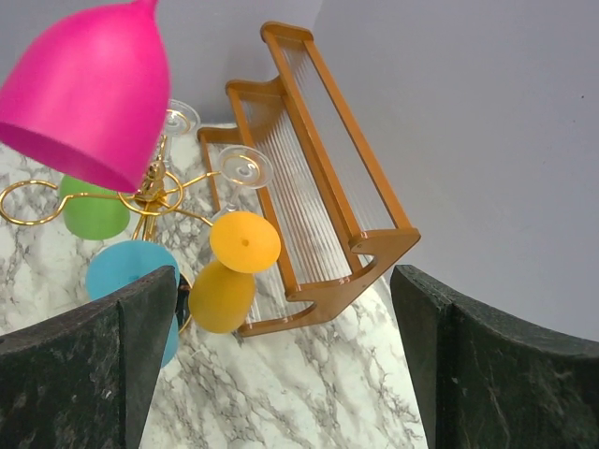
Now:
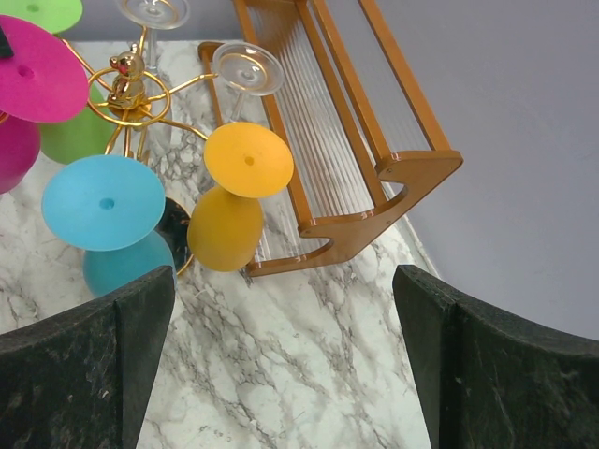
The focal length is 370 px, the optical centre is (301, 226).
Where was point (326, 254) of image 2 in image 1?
[310, 315]
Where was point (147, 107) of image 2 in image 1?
[164, 198]
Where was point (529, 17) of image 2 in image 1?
[469, 118]
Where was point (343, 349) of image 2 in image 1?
[328, 404]
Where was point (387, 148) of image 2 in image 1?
[358, 227]
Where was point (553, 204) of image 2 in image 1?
[504, 268]
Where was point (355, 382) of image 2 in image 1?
[339, 437]
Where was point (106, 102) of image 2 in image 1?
[133, 196]
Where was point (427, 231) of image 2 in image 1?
hidden
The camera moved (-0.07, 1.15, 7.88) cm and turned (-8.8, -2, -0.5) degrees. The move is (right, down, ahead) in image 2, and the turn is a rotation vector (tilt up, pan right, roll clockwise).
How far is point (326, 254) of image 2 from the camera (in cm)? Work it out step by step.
Same point in image 1: (310, 315)
Lens distortion: small
Without the rotation = (310, 315) rotated by (8.8, 2, 0.5) degrees = (322, 257)
Disparity in x = 322 − 326 = -4 px, too small to triangulate
Depth ≈ 58.0 cm
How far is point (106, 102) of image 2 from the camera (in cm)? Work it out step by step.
Same point in image 1: (133, 196)
Lens distortion: small
Without the rotation = (133, 196) rotated by (8.8, 2, 0.5) degrees = (145, 137)
Disparity in x = 145 − 106 = 39 px
Pixels from centre = 145 − 301 = -156 px
Depth = (focal length × move right − pixels from centre × move ahead) ÷ disparity = (370 × (-0.07) − (-156) × 7.88) ÷ 39 = (-25.9 − (-1229.28)) ÷ 39 = 1203.38 ÷ 39 = 30.9 cm
